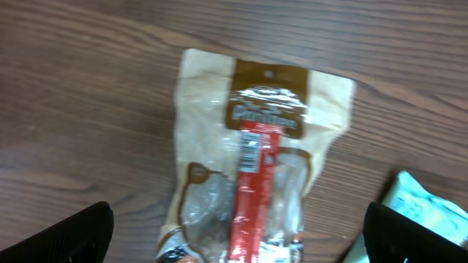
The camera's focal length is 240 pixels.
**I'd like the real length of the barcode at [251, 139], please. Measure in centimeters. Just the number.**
3.2

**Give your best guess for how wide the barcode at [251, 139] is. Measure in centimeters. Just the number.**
1.6

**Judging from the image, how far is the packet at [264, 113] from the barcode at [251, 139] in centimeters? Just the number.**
2.5

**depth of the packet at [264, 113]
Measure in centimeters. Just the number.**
20.0

